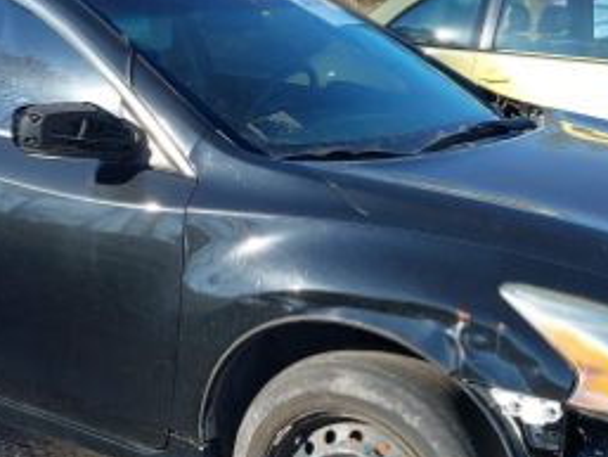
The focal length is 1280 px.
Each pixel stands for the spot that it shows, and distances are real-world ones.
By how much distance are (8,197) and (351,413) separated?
1226 mm

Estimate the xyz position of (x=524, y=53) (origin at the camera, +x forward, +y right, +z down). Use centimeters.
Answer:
(781, 131, -104)

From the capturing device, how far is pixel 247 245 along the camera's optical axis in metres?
3.26

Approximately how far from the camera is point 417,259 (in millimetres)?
3074

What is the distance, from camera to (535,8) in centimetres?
784

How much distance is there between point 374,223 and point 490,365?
47 centimetres

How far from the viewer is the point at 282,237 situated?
323 cm

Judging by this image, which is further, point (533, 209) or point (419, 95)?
point (419, 95)

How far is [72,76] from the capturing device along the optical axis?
3.66 metres

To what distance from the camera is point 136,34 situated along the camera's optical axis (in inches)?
147

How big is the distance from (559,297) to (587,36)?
16.5ft

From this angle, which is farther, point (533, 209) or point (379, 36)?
point (379, 36)

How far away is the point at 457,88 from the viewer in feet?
14.7

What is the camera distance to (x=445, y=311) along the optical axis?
299 centimetres

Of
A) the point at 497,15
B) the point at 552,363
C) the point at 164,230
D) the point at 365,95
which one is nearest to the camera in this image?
the point at 552,363

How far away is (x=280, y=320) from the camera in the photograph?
10.5 feet

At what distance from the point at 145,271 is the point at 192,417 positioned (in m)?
0.41

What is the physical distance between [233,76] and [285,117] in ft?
0.67

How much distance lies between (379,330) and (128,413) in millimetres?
848

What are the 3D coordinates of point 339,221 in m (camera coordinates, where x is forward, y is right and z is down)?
(3.19, 0.09, -0.02)

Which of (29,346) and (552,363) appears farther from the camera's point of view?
(29,346)

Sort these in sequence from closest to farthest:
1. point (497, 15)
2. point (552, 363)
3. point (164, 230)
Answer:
point (552, 363)
point (164, 230)
point (497, 15)

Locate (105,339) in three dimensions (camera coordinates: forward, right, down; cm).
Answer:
(352, -55, 31)
